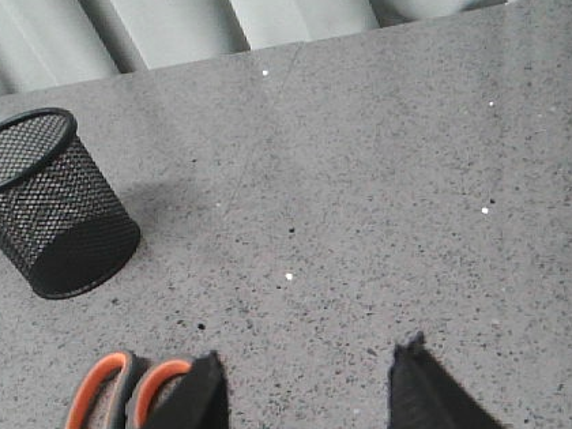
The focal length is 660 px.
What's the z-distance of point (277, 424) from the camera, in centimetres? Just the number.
31.9

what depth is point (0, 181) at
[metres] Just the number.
0.395

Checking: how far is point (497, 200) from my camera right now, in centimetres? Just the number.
38.4

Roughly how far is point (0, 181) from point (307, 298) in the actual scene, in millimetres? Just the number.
190

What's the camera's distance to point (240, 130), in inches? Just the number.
21.5

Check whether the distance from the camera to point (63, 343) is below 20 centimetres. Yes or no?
No.

